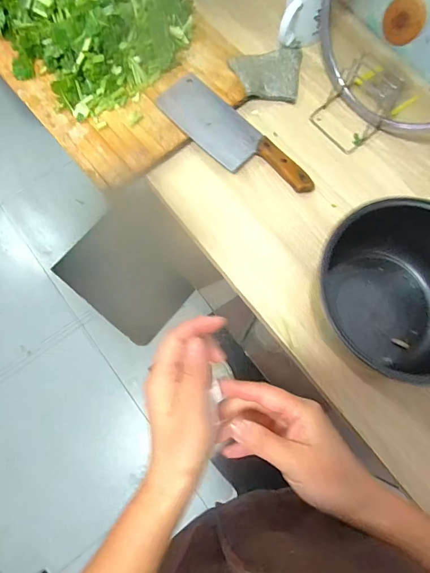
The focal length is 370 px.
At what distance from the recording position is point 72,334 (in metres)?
1.26

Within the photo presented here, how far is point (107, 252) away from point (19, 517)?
921 mm

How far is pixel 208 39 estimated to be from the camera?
2.218 feet

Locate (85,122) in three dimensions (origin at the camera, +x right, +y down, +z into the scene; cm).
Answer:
(-22.0, -27.8, 62.1)

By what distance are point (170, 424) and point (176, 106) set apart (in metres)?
0.56

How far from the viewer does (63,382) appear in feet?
4.14

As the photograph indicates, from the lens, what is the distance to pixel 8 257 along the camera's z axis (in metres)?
1.33

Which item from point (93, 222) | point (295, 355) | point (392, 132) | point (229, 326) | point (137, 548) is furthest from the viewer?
point (93, 222)

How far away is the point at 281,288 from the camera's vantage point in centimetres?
57.6

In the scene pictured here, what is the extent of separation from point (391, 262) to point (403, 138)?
0.23m

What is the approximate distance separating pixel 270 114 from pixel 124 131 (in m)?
0.26

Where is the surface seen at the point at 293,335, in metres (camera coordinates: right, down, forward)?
(0.118, 0.073, 0.547)

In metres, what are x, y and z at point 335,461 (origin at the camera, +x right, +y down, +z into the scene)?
(0.084, 0.122, 0.256)

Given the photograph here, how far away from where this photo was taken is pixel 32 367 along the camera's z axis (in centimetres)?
125.5

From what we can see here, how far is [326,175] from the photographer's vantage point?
24.51 inches

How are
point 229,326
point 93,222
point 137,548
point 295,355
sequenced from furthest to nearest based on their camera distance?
point 93,222
point 229,326
point 295,355
point 137,548

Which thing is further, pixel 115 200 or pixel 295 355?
pixel 115 200

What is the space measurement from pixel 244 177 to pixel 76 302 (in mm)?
879

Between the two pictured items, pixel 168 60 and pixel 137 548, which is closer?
pixel 137 548

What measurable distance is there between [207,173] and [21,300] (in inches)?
38.90

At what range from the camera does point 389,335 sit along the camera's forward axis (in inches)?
21.22

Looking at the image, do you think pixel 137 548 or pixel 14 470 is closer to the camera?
pixel 137 548

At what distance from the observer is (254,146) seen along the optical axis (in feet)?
2.01
